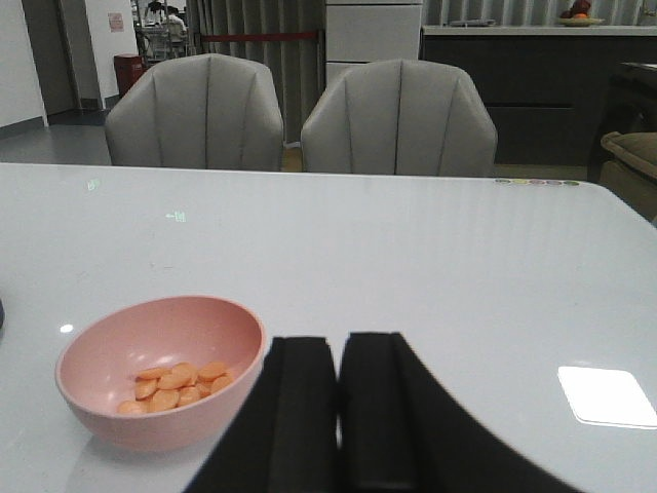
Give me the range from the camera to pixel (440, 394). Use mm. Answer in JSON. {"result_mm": 89}
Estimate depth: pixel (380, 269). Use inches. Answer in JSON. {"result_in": 22.6}
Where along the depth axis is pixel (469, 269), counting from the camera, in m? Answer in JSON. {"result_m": 0.574}
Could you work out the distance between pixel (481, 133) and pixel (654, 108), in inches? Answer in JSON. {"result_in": 31.4}
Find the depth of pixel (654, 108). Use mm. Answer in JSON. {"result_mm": 1563}
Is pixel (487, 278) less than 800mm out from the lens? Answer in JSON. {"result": true}
